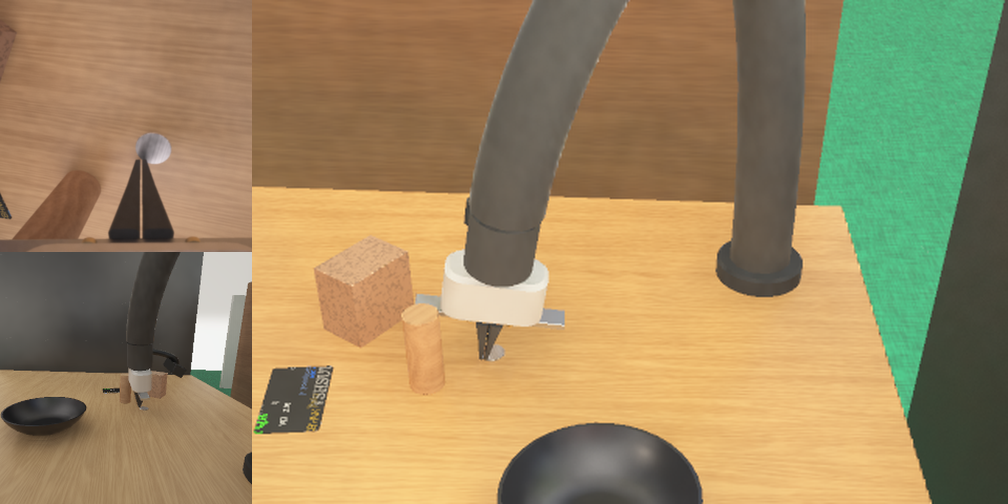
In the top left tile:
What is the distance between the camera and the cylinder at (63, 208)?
10.6cm

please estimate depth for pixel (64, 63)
10.4cm

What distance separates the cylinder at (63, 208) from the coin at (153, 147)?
6.5cm

